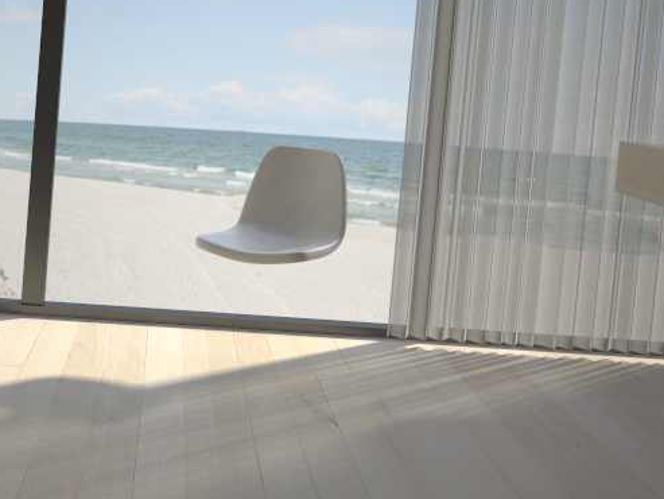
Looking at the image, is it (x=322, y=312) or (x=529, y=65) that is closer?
(x=529, y=65)

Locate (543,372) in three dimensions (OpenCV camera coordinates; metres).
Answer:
(0.69, 0.40, 4.02)

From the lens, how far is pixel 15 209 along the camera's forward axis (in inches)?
552

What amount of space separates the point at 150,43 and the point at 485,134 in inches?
412

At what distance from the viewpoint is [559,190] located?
4198mm

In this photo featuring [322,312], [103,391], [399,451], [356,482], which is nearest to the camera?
[356,482]

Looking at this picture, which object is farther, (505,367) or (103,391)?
(505,367)

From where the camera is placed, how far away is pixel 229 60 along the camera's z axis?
14.2 metres

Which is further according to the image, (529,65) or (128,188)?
(128,188)

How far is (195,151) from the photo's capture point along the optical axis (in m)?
14.3

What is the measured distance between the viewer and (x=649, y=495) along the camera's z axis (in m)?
2.91

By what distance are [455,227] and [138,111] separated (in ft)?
34.3

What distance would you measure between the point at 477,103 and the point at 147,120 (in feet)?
34.4

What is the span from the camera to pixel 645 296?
4292mm

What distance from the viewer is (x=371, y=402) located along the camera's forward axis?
3.47 m

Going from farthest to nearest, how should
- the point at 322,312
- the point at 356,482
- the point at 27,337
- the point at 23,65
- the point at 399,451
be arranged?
the point at 322,312 > the point at 23,65 > the point at 27,337 > the point at 399,451 > the point at 356,482

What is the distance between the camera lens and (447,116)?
4150mm

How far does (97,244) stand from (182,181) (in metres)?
1.27

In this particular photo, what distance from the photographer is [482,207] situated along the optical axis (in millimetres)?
4192

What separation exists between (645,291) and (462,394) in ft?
3.28

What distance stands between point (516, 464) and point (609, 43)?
175 cm

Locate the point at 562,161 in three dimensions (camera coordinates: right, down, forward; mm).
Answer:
(801, -310, 4186)

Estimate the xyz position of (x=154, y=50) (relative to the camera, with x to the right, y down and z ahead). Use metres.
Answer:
(-2.13, -2.38, 14.07)
